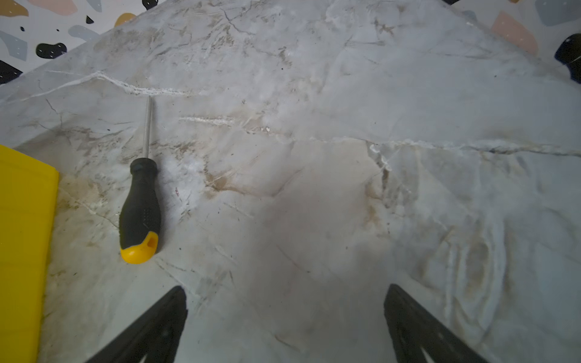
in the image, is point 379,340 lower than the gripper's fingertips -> Yes.
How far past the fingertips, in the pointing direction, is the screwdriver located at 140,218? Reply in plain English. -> Ignoring sideways offset, the screwdriver located at 140,218 is ahead of the fingertips along the tool axis by 0.064 meters.
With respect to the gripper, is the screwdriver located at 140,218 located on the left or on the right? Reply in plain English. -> To line up with the screwdriver located at 140,218, the gripper must shift left.
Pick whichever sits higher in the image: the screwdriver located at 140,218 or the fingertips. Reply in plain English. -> In the image, the screwdriver located at 140,218 appears higher than the fingertips.
